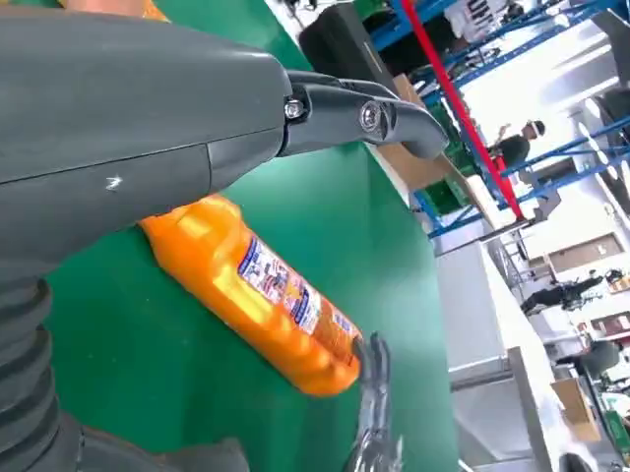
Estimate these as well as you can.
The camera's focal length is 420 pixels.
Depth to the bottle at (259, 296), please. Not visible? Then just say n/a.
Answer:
about 34.2 centimetres
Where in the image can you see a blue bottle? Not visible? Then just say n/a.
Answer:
n/a
